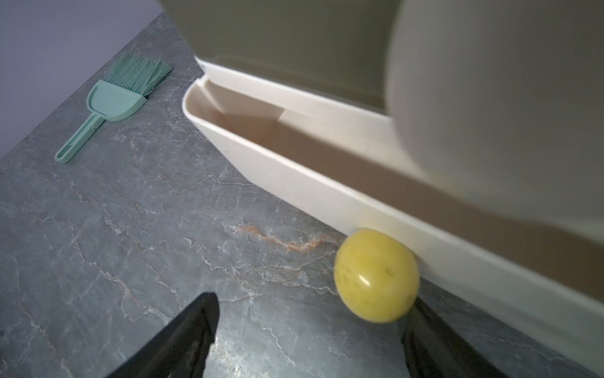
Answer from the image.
How much distance separates the camera from the spot at pixel x=107, y=368? Report lengths in centimetres. Answer in a sentence.
=> From where the picture was taken, the spot at pixel x=107, y=368 is about 19.3 cm away.
Depth-wise, how much farther is the spot at pixel x=169, y=239 than the spot at pixel x=269, y=77? Report lengths in centimetres. Answer in a sentence.
=> The spot at pixel x=169, y=239 is farther from the camera than the spot at pixel x=269, y=77 by 13.9 cm.
What's the 3D distance the spot at pixel x=169, y=239 to the spot at pixel x=269, y=77? Report lengths in centimetres. Answer in a sentence.
=> A string stretched from the spot at pixel x=169, y=239 to the spot at pixel x=269, y=77 would measure 20.7 cm.
The spot at pixel x=528, y=351 and the spot at pixel x=234, y=237: distance? Report lengths in centimetres. Answer in a sentence.
=> The distance separating the spot at pixel x=528, y=351 and the spot at pixel x=234, y=237 is roughly 22.8 cm.
please estimate depth for the spot at pixel x=234, y=237
Report lengths in centimetres. Answer in a sentence.
=> The depth of the spot at pixel x=234, y=237 is 21.1 cm.
Depth reading at the spot at pixel x=112, y=107? Report lengths in centimetres. Answer in a sentence.
=> Relative to the camera, the spot at pixel x=112, y=107 sits at a depth of 32.9 cm.
Is the spot at pixel x=103, y=351 or the spot at pixel x=528, y=351 the nearer one? Answer in a sentence.
=> Of the spot at pixel x=103, y=351 and the spot at pixel x=528, y=351, the shallower in depth is the spot at pixel x=528, y=351.
